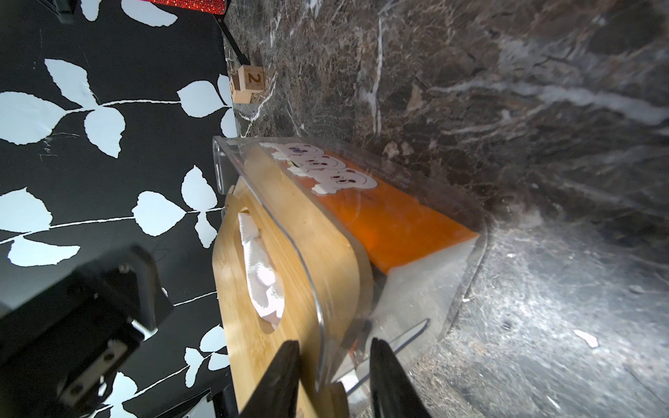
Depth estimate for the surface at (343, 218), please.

10.6 cm

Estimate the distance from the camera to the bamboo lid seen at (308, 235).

9.9 cm

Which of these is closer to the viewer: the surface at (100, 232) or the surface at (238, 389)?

the surface at (238, 389)

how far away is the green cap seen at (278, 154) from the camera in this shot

I can't answer that: there isn't a green cap in the photo.

